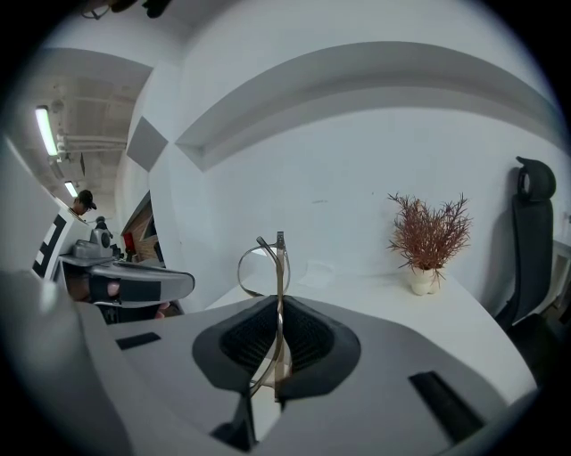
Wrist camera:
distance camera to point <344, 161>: 0.39 m
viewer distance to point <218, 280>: 0.67 m
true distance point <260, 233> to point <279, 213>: 0.13 m
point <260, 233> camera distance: 0.56 m
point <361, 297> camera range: 0.33 m
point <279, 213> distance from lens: 0.51 m
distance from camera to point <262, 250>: 0.58 m
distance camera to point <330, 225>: 0.44 m
